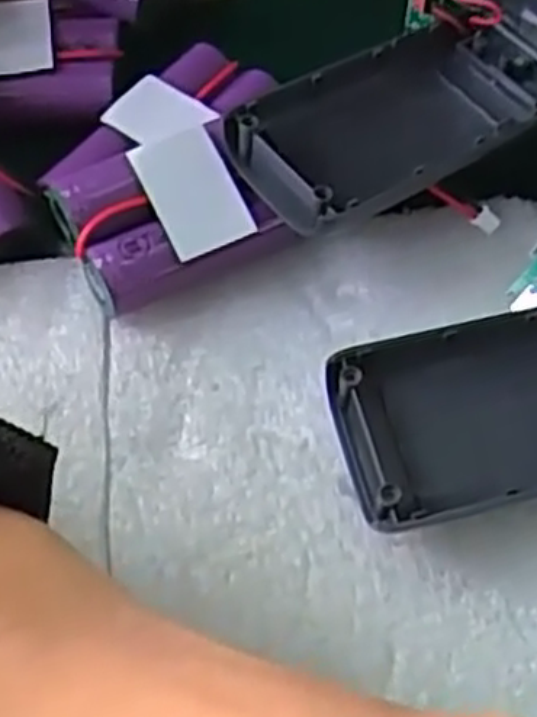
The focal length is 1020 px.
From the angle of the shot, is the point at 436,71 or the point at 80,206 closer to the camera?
the point at 80,206

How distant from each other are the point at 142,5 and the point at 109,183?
84mm

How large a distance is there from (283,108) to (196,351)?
6.3 cm

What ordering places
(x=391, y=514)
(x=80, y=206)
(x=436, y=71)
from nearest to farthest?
(x=391, y=514), (x=80, y=206), (x=436, y=71)

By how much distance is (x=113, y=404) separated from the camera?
0.784 feet

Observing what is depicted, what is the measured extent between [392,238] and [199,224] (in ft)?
0.178

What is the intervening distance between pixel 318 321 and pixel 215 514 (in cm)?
5.6

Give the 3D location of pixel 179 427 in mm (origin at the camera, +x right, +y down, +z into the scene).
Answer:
(-20, 16, 237)

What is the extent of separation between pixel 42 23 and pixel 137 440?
0.135 metres

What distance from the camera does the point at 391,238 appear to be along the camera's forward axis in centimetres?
26.5

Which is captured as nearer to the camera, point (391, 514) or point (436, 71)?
point (391, 514)

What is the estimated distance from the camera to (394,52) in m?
0.262

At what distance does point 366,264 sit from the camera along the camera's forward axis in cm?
26.1

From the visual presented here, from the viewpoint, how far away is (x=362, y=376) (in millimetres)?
220

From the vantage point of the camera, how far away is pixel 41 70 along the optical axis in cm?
28.7

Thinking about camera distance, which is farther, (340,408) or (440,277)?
(440,277)

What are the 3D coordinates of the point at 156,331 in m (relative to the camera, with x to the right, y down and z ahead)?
(-0.027, -0.007, 0.247)

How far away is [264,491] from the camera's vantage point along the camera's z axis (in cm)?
22.7

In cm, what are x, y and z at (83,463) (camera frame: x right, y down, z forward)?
(-4.1, 2.3, 23.0)

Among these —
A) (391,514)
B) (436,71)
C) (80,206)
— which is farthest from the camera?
(436,71)

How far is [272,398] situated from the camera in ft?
0.786

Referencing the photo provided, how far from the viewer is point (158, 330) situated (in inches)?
9.75

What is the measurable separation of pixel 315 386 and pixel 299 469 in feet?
0.069
